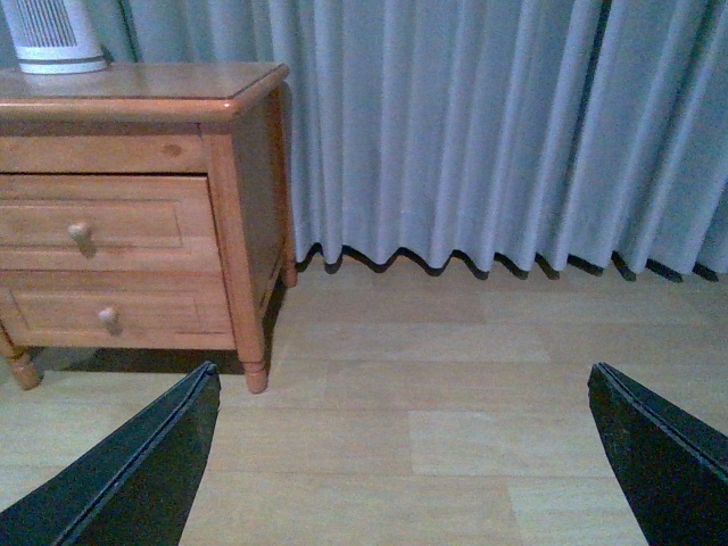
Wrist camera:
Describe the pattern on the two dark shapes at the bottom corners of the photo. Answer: Fine diagonal woven-looking lines
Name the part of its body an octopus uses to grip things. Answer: The suckers on its arms
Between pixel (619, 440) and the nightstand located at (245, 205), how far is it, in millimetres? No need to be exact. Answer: 623
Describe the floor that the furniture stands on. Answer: The furniture stands on a light, wood-look plank floor.
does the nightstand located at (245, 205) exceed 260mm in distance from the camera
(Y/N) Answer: Y
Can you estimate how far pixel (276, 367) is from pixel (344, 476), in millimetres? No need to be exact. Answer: 271
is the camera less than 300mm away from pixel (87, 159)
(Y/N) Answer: N
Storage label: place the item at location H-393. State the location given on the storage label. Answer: The item goes at location H-393.
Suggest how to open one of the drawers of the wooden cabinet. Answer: Pull its round knob gently outward
